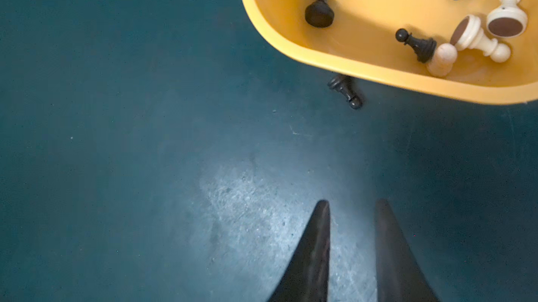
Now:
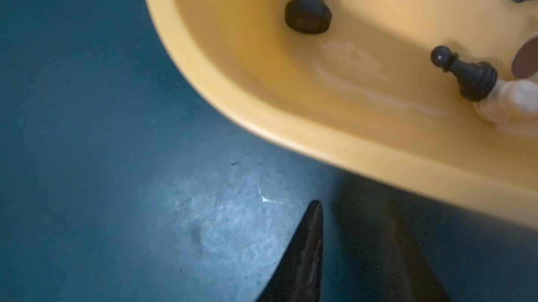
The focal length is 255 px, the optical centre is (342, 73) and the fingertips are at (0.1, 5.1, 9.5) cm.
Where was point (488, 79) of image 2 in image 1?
[429, 47]
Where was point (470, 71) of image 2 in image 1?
[419, 43]
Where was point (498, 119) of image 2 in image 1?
[441, 73]
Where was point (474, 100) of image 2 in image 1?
[424, 62]
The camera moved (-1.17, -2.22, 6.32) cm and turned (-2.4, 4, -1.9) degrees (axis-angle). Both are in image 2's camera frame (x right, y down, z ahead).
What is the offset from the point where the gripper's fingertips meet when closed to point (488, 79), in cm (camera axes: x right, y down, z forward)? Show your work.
In image 1: (429, 47)
Lens distortion: small
Without the rotation = (429, 47) rotated by (2.4, -4, 1.9) degrees = (411, 39)
Shift in x = 411 - 488 = -77 px
Pixels from centre = 411 - 342 = 69 px
Depth = (focal length * move right - pixels from centre * move ahead) / shift = (255 * (-1.17) - 69 * 6.32) / (-77) = (-298.35 - 436.08) / (-77) = -734.43 / (-77) = 9.5 cm
Right of the camera = (x - centre x) * depth / focal length = (488 - 342) * 9.5 / 255 = 5.4 cm
Down from the camera = (y - centre y) * depth / focal length = (79 - 73) * 9.5 / 255 = 0.2 cm
Offset = (right, down, depth) - fingertips = (5.4, 0.2, 9.5) - (0.1, 5.1, 9.5) = (5.3, -4.9, 0.0) cm
Between the fingers? no
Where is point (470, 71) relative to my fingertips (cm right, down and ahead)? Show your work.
In image 1: (419, 43)
Lens distortion: small
Without the rotation = (419, 43) rotated by (2.4, -4, 1.9) degrees = (401, 35)
Shift in x = 401 - 470 = -69 px
Pixels from centre = 401 - 342 = 59 px
Depth = (focal length * move right - pixels from centre * move ahead) / shift = (255 * (-1.17) - 59 * 6.32) / (-69) = (-298.35 - 372.88) / (-69) = -671.23 / (-69) = 9.7 cm
Right of the camera = (x - centre x) * depth / focal length = (470 - 342) * 9.7 / 255 = 4.9 cm
Down from the camera = (y - centre y) * depth / focal length = (71 - 73) * 9.7 / 255 = -0.1 cm
Offset = (right, down, depth) - fingertips = (4.9, -0.1, 9.7) - (0.1, 5.1, 9.5) = (4.8, -5.2, 0.2) cm
Between the fingers? no
